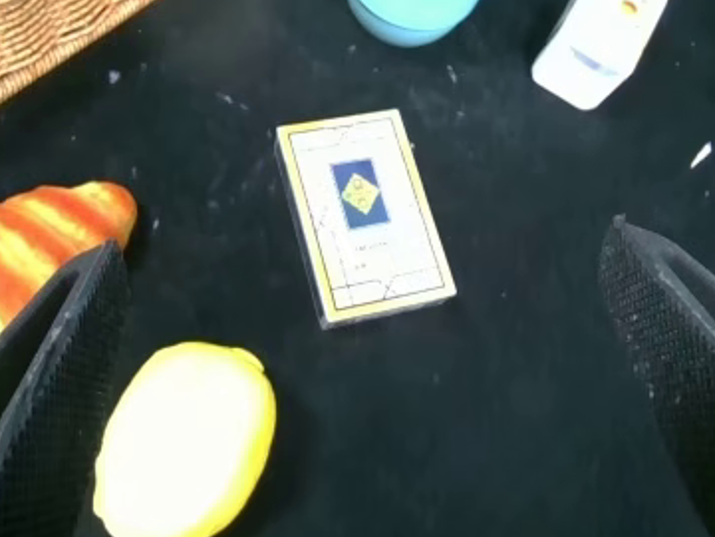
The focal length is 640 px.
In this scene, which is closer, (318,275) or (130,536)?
(130,536)

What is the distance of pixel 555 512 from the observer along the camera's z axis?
11.37 inches

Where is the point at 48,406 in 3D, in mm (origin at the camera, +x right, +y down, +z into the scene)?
(-39, 17, 78)

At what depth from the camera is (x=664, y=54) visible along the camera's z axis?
39.4 centimetres

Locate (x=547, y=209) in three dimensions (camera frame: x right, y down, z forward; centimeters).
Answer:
(9.7, -3.0, 34.0)

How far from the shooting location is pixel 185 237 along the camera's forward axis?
0.293 m

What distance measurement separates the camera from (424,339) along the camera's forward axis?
0.302 metres

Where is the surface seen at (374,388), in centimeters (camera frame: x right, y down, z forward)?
(0.7, 5.4, 28.9)

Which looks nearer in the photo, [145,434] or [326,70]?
[145,434]

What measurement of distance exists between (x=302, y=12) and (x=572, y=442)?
0.258 metres

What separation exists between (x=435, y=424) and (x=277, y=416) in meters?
0.071

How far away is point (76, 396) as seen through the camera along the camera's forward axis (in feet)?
0.291

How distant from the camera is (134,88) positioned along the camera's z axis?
0.312 m

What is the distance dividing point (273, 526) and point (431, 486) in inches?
2.78

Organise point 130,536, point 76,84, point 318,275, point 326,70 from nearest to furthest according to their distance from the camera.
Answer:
point 130,536 → point 318,275 → point 76,84 → point 326,70

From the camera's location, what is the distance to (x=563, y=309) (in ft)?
1.059

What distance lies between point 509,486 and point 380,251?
0.389 ft

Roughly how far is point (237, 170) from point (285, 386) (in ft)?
0.352

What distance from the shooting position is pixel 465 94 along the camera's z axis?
35.3 cm

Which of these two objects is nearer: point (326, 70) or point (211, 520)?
point (211, 520)

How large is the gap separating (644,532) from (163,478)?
0.216 meters

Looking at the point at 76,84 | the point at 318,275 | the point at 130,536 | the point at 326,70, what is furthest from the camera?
the point at 326,70

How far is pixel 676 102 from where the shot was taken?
15.08 inches
